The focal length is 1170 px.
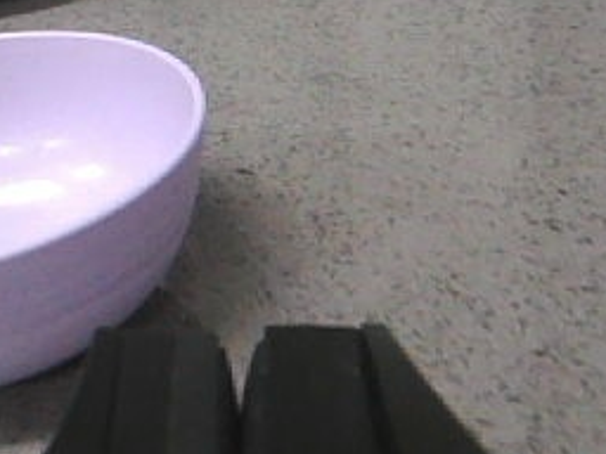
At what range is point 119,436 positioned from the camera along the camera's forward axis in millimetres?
93

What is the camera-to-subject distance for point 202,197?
0.376 m

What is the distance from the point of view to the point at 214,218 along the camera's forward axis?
365 millimetres

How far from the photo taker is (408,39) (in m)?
0.473

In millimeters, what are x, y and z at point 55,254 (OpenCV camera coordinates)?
(-54, 6, 255)

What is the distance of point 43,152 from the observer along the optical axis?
1.152 feet

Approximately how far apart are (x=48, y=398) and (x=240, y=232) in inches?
3.31

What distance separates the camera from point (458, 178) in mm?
374

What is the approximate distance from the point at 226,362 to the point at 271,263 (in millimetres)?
232

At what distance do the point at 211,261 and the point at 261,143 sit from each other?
7.4 centimetres

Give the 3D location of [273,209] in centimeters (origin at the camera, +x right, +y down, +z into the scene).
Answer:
(-0.9, -0.5, 36.7)

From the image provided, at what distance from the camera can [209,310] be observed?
32.4cm

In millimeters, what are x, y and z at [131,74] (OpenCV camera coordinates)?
(-50, -44, 337)

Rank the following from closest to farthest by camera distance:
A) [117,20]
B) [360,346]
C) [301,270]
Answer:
[360,346], [301,270], [117,20]

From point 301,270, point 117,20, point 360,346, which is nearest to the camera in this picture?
point 360,346

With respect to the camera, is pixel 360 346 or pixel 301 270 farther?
pixel 301 270

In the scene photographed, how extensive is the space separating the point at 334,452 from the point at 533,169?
0.292 m

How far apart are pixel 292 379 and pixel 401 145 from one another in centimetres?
29.9

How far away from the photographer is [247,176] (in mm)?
386

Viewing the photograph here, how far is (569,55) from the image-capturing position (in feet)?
1.455

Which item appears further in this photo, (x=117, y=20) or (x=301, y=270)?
(x=117, y=20)

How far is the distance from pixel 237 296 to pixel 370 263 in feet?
0.129
